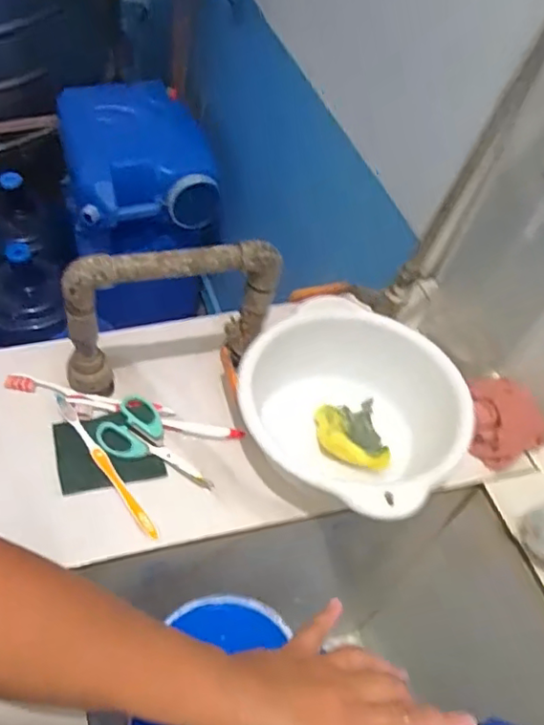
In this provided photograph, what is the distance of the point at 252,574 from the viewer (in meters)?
0.611

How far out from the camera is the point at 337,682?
399mm

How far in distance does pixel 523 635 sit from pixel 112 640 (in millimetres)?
606

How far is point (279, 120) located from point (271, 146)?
2.57 inches

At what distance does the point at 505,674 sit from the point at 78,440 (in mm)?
595

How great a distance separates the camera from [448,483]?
61.3cm

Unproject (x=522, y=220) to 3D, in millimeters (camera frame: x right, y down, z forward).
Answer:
(211, -119, 600)

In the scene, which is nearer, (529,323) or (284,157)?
(529,323)

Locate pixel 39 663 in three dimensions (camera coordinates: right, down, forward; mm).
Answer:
(-129, 169, 293)

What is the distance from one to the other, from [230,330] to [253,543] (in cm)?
21.6

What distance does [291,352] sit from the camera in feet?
1.971

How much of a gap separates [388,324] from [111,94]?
1.195 metres

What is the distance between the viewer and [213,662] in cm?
35.7

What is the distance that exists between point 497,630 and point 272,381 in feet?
1.473

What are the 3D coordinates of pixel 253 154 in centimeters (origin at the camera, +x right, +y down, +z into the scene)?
(-7.4, -56.4, 175.1)

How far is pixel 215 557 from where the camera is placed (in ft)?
1.880

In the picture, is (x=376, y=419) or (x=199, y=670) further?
(x=376, y=419)

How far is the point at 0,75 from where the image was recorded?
1480 millimetres

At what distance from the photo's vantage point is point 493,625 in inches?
30.10

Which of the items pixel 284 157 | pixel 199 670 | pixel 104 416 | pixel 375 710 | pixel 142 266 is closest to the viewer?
pixel 199 670

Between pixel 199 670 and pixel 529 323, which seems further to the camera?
pixel 529 323

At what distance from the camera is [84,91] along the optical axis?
4.930 ft

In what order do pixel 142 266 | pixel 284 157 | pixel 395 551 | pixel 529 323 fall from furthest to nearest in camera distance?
pixel 284 157, pixel 395 551, pixel 529 323, pixel 142 266
